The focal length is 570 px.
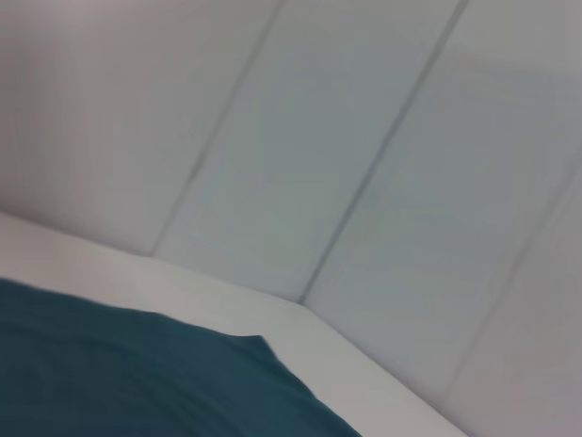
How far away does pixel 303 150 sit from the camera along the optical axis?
112.3cm

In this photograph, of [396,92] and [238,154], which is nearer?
[238,154]

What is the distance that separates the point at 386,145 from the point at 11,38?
0.73 metres

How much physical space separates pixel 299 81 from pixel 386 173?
283 millimetres

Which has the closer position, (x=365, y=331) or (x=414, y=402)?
(x=414, y=402)

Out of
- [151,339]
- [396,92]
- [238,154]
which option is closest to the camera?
[151,339]

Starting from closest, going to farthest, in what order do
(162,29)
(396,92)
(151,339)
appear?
(151,339) → (162,29) → (396,92)

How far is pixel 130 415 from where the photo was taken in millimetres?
471

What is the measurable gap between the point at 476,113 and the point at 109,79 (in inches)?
26.28

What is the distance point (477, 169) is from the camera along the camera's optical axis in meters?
1.06

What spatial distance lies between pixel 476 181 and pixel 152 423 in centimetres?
77.7

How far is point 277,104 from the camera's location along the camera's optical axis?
105.3 cm

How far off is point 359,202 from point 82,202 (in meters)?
0.57

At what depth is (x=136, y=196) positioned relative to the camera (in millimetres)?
958

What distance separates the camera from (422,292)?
1.07m

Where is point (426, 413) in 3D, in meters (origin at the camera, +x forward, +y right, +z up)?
(0.914, 0.214, -0.310)

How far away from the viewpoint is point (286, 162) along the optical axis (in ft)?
3.64

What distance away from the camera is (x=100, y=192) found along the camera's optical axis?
92.2cm

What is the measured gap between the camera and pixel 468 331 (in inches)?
38.60

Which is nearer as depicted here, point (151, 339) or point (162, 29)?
point (151, 339)

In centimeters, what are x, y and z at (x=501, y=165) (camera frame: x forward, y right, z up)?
(103.6, 37.6, 9.5)

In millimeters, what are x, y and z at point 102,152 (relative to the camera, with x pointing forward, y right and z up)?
(904, -296, 104)

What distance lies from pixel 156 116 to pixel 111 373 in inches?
20.24
